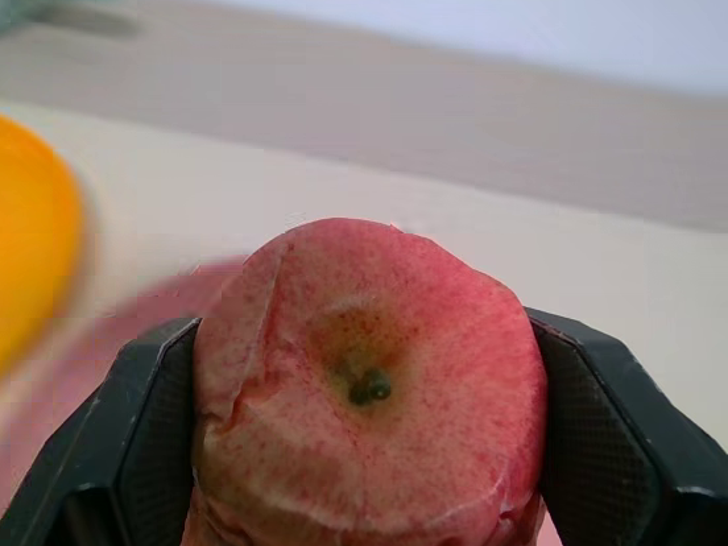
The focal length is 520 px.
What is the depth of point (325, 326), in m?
0.078
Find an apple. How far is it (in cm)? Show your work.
Position in the image: (372, 376)
Opposite edges: (197, 414), (544, 419)
Size in the image = sqrt((544 - 197)^2 + (419 - 414)^2) = 347 px
Actual size ≈ 5.1 cm
Distance from the camera = focal length * actual size / size in the image = 520 * 5.1 / 347 = 7.6 cm
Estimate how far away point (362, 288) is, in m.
0.079
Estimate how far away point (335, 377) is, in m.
0.077
